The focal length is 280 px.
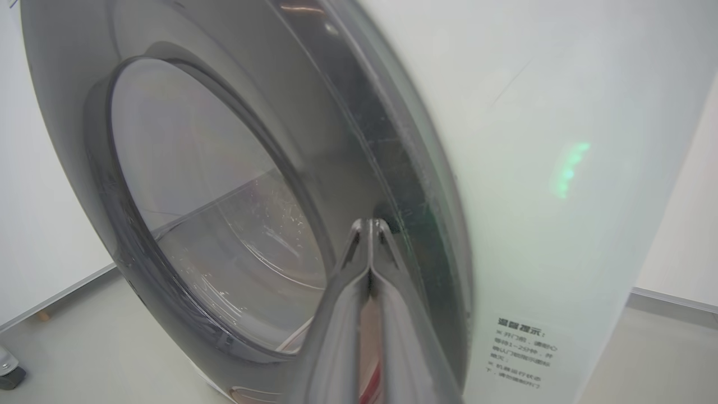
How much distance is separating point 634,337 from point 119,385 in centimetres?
116.3

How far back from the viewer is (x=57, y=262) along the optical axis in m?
0.78

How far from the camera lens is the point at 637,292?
59.0 centimetres

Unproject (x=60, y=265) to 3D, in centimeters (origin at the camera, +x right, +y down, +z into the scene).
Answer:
(-88.4, 19.4, 78.7)

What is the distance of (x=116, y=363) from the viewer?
0.61 meters

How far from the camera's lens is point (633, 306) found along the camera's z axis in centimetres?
60.7

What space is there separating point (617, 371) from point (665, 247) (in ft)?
0.91

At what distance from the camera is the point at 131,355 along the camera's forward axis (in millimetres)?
624

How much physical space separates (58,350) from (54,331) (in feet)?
0.27

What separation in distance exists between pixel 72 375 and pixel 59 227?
43.5 centimetres

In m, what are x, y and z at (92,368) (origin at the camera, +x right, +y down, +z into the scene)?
(-0.596, 0.381, 0.592)

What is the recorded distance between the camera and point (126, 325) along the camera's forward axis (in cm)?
70.1

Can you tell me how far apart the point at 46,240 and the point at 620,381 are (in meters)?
1.47

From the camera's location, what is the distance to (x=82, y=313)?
29.12 inches

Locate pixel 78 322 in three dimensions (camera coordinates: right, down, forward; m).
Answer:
(-0.748, 0.330, 0.709)

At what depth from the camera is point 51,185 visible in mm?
743

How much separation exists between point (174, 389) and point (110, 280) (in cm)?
53.0

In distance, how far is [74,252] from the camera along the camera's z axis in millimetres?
813
